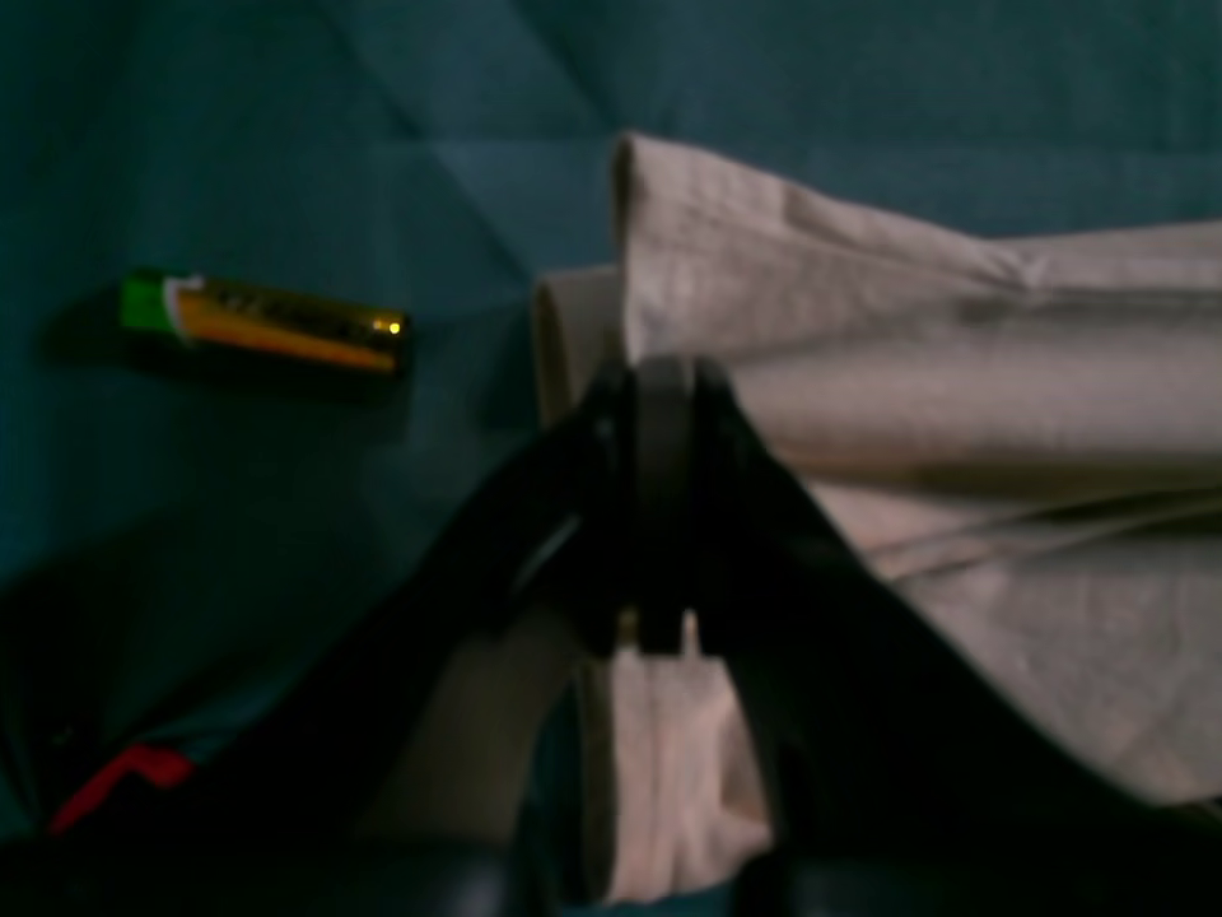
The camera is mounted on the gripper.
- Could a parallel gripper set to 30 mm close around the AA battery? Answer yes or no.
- yes
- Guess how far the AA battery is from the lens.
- about 134 mm
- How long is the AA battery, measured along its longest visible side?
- about 53 mm
